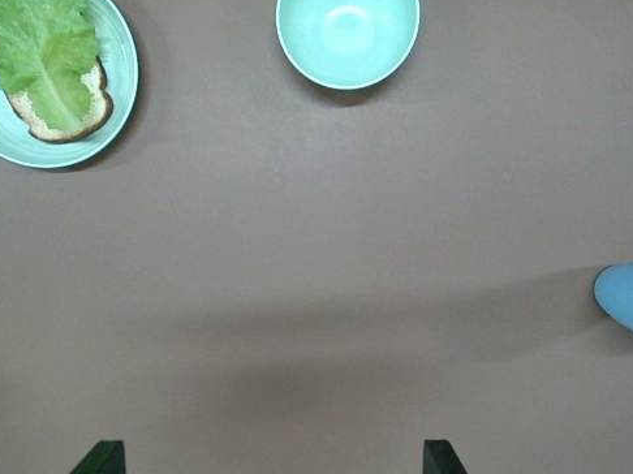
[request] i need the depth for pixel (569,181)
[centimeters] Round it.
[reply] 55 cm
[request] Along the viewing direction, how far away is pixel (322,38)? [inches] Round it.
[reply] 21 in
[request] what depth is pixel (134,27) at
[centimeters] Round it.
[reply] 53 cm
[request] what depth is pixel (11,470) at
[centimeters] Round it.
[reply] 57 cm
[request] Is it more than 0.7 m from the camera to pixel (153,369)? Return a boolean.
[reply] False
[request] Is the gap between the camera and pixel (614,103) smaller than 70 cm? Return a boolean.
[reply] True
